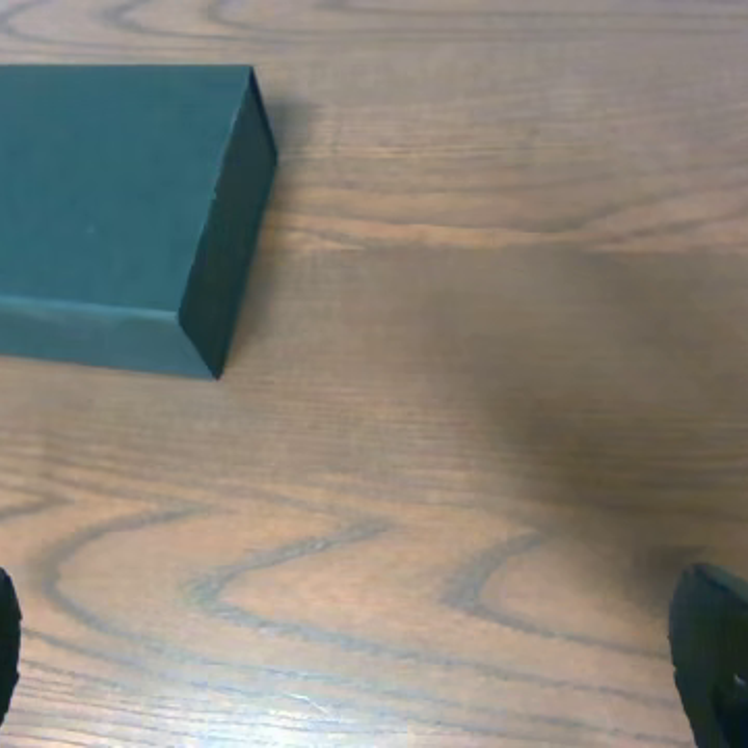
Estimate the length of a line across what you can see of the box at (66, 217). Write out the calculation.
Physical size ≈ 18.8 cm
Endpoints: (51, 358), (83, 67)
Size in pixels = sqrt((83 - 51)^2 + (358 - 67)^2) = 293 px
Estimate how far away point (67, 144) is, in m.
0.40
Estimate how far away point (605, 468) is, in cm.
36.3
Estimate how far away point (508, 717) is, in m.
0.32
